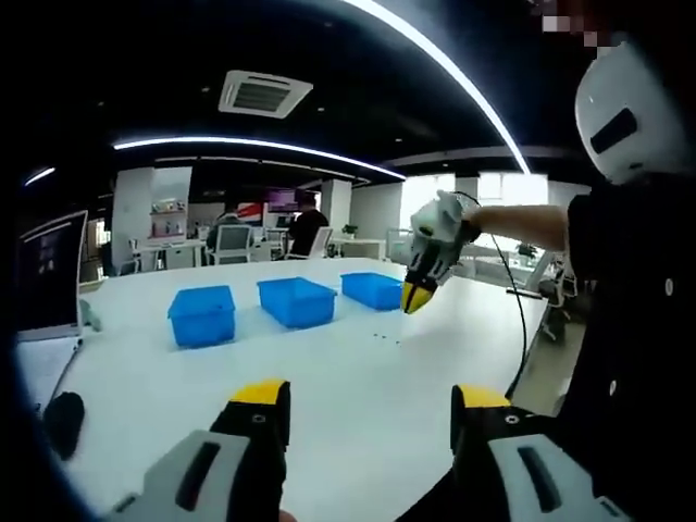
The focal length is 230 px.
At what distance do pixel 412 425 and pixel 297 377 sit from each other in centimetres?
14.2

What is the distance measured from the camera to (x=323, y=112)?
2.44 metres

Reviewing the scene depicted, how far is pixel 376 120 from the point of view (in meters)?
2.63

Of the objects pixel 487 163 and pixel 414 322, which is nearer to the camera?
pixel 414 322

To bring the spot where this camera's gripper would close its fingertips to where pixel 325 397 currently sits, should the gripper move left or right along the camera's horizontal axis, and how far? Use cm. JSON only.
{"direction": "left", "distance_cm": 3.6}

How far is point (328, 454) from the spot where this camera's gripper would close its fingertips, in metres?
0.10

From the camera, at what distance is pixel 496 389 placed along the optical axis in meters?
0.22

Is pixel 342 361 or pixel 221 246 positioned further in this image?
pixel 221 246

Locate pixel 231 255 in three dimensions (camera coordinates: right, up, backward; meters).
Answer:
(-1.419, 0.250, -2.199)

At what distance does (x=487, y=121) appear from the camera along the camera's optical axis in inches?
83.54

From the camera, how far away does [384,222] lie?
4.74 m

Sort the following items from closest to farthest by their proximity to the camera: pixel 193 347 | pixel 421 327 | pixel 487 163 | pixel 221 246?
pixel 193 347, pixel 421 327, pixel 221 246, pixel 487 163

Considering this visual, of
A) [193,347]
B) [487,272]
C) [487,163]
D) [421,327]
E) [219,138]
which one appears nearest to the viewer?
[193,347]

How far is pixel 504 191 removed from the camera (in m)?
3.37

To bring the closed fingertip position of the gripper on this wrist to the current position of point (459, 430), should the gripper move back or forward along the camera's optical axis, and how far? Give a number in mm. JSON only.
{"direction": "back", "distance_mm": 50}

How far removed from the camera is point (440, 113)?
88.26 inches

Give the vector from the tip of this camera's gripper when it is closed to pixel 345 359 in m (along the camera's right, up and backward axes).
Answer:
(-0.019, -0.059, -0.172)

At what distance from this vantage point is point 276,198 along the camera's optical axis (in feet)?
13.80

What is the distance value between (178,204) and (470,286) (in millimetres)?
4065

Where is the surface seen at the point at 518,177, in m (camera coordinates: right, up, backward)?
(2.836, 1.815, -3.144)

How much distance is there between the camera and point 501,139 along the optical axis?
97.88 inches

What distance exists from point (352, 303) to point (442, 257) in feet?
0.86

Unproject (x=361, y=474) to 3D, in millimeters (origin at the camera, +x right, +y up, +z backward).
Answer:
(0, -152, -129)

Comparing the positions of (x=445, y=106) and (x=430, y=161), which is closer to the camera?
(x=445, y=106)

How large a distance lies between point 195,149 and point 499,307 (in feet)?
14.92

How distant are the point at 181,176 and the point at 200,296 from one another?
3835 millimetres

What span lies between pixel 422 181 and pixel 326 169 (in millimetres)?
2004
